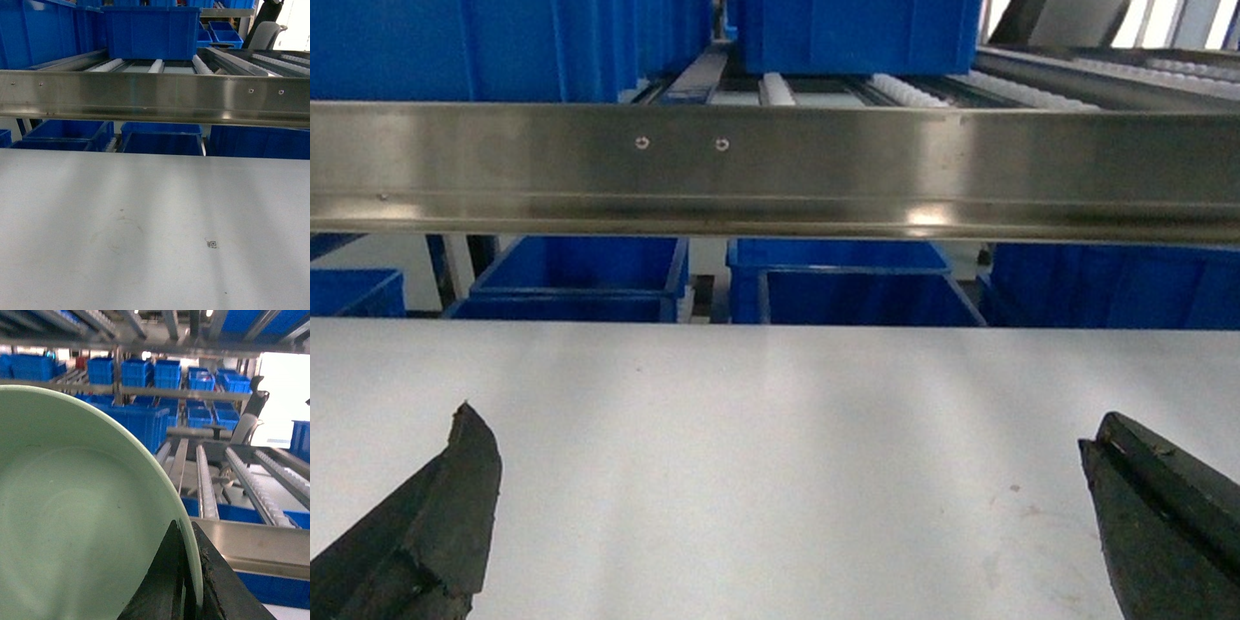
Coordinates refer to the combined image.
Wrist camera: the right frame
Is the steel rail at (720, 170) leftward or rightward of the gripper? -> left
From this vantage point, how far off is the steel rail at (720, 170)? -> 0.526 metres
